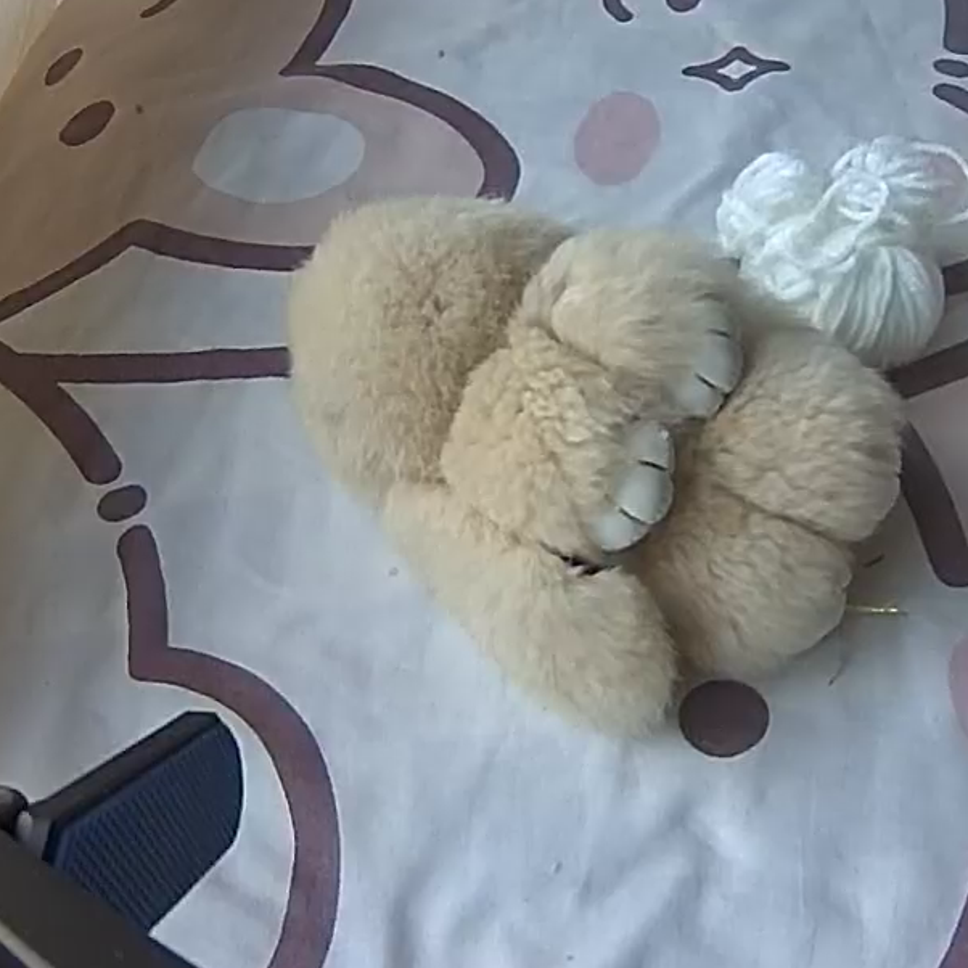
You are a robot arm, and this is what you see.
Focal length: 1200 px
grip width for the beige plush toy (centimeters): 9.9
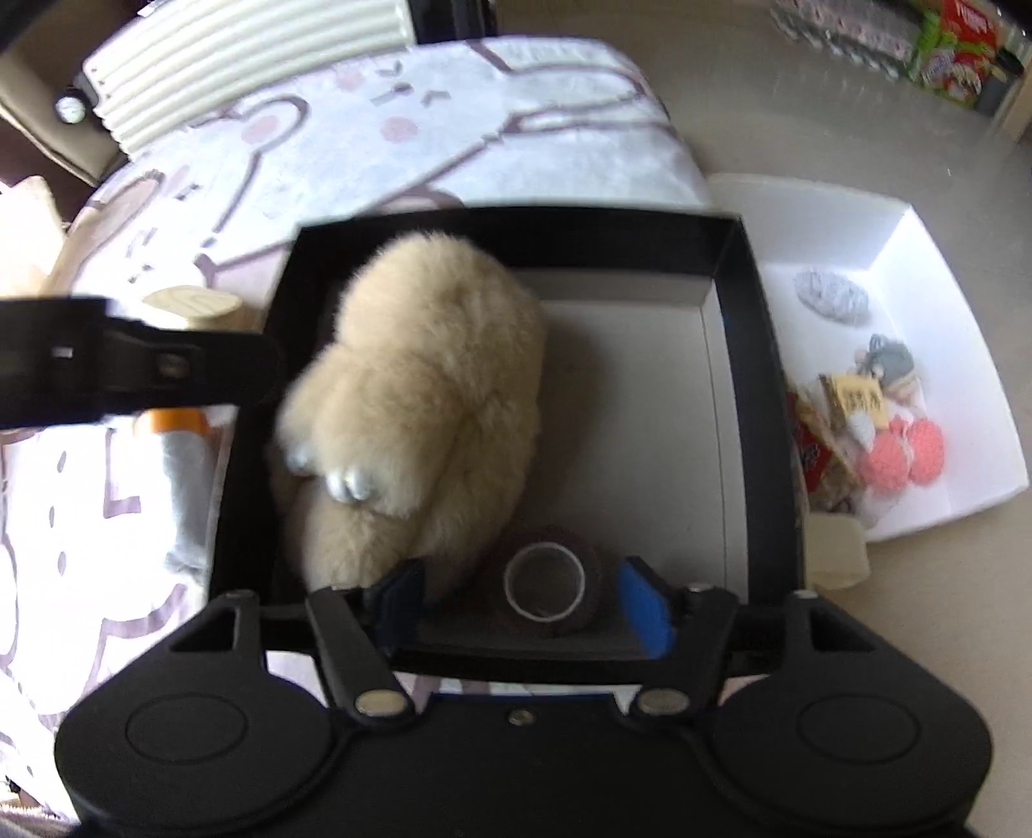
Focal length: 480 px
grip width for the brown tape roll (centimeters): 4.3
